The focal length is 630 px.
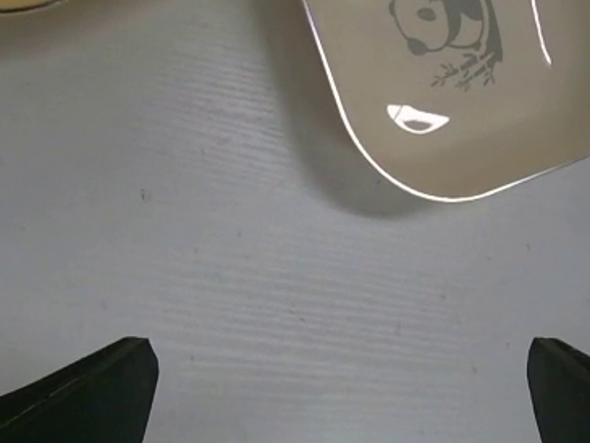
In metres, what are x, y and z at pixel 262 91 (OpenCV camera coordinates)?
(-0.012, -0.052, 0.265)

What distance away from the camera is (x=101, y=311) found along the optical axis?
249 mm

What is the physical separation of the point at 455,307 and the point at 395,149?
0.08m

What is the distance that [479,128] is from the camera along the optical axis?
11.37 inches

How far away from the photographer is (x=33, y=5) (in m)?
0.22

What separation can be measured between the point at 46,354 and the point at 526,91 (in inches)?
9.32

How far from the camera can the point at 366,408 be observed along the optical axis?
0.27 metres

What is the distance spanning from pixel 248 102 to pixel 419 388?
146 mm

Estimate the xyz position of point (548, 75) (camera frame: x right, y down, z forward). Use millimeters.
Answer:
(121, -70, 298)

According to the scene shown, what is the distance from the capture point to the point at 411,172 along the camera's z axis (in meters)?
0.28

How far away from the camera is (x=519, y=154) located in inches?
11.43

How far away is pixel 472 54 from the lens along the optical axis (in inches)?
11.36

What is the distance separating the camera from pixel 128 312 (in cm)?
25.1

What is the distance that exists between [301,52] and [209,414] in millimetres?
154

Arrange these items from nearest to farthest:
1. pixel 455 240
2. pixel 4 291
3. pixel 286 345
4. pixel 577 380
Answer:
1. pixel 577 380
2. pixel 4 291
3. pixel 286 345
4. pixel 455 240

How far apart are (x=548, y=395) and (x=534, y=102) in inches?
7.90

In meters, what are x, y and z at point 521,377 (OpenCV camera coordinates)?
(0.111, 0.076, 0.294)

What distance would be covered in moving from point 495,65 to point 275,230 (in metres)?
0.13

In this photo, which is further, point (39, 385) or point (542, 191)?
point (542, 191)

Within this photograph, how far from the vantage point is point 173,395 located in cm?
25.5

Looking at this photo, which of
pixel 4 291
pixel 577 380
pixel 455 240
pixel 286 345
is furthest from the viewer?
pixel 455 240

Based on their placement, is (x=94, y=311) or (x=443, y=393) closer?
(x=94, y=311)
